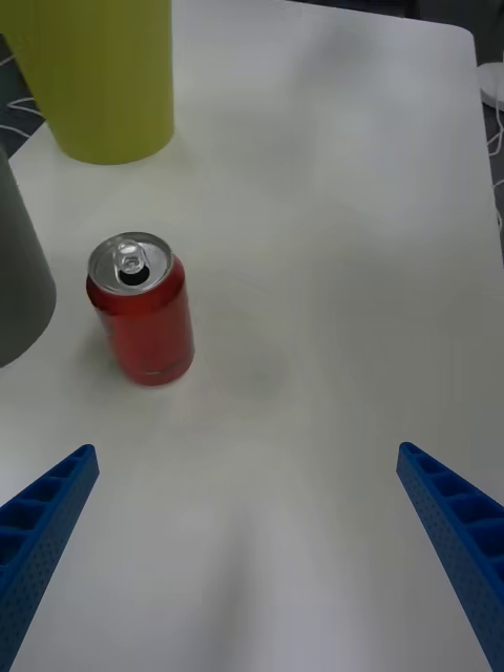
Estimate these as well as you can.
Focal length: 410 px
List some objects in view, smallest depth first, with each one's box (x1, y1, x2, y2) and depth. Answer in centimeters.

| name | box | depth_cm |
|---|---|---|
| red soda can | [86, 232, 194, 385] | 26.3 |
| yellow-green bin | [0, 0, 173, 164] | 42.3 |

